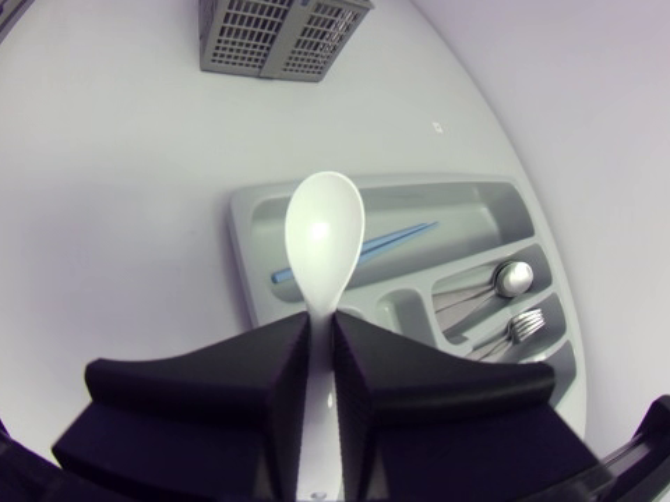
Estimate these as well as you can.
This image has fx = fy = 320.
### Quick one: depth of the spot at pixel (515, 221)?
approx. 36.7 cm

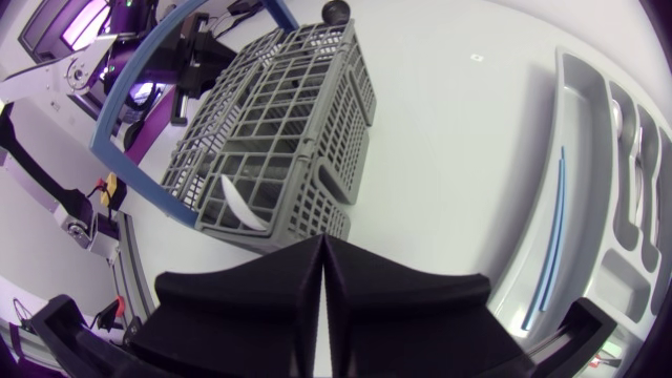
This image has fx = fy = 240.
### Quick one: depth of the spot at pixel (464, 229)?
approx. 18.7 cm

